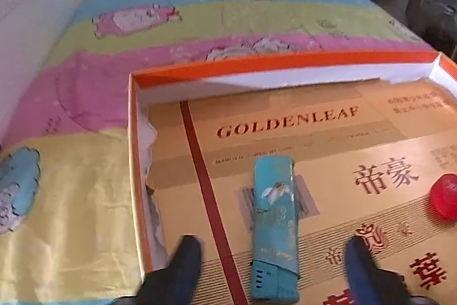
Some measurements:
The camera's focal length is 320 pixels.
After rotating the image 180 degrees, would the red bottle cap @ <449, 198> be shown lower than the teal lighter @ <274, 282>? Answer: Yes.
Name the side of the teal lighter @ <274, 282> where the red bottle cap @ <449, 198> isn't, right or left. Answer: Left.
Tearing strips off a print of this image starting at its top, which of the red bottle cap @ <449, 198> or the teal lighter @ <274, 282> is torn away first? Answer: The red bottle cap.
